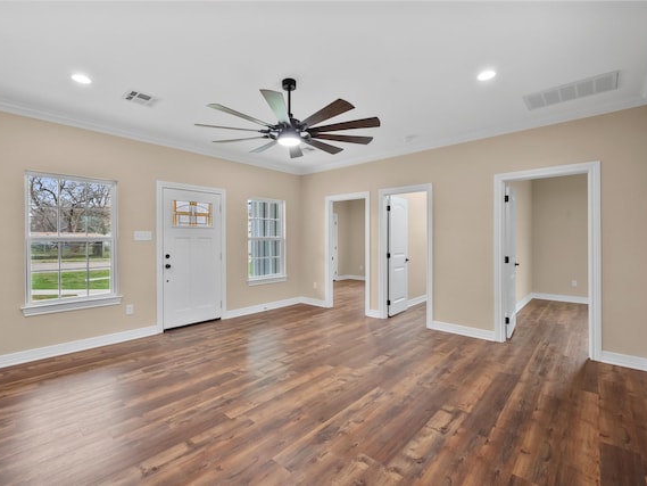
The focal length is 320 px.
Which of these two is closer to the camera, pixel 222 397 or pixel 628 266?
pixel 222 397

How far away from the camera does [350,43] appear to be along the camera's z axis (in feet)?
7.95

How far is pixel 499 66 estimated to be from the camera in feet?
9.13

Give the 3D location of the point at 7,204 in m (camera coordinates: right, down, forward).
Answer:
(-3.36, -0.41, 3.29)

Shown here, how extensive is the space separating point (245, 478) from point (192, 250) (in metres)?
3.68

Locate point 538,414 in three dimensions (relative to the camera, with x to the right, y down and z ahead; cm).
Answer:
(162, 130, 250)

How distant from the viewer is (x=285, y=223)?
6.34 meters

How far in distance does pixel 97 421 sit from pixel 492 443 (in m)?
2.77

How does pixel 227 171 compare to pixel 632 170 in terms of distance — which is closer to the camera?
pixel 632 170

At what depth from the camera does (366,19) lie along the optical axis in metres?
2.17

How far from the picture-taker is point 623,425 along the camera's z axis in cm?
237

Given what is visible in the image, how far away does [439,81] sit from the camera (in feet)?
9.95

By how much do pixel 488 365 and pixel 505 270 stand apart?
1.39m

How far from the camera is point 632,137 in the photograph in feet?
11.2

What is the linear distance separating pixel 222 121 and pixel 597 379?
188 inches

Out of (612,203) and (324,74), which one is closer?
(324,74)

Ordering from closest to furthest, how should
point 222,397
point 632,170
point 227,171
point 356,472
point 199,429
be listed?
1. point 356,472
2. point 199,429
3. point 222,397
4. point 632,170
5. point 227,171

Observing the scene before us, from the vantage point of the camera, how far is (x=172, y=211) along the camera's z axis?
465cm

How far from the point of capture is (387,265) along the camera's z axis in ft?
17.6

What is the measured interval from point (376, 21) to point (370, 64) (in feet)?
1.77

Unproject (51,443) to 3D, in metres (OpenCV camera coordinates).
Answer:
(-1.79, 1.32, 2.05)

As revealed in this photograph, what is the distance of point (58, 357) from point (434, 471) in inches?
157

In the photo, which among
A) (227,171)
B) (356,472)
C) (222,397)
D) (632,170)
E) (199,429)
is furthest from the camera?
(227,171)
